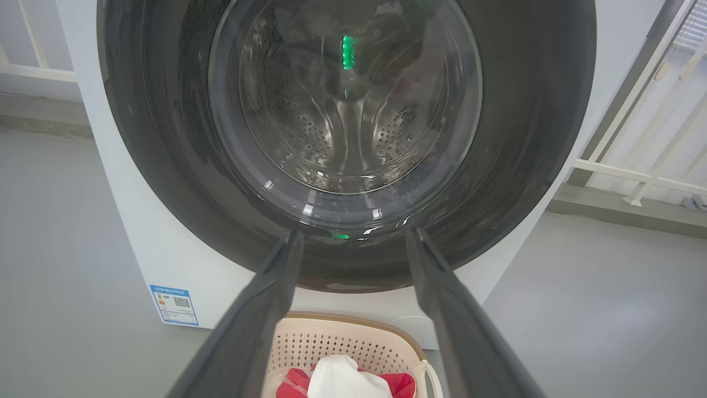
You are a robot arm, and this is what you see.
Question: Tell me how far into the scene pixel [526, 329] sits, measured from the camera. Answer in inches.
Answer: 25.4 inches

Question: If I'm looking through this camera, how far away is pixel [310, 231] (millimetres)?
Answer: 364 millimetres

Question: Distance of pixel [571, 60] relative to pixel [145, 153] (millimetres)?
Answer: 436 millimetres

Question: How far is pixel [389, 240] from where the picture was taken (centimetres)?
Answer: 35.9 centimetres

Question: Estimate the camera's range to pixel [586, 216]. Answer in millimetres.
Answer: 1242 millimetres

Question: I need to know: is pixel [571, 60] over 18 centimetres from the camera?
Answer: yes

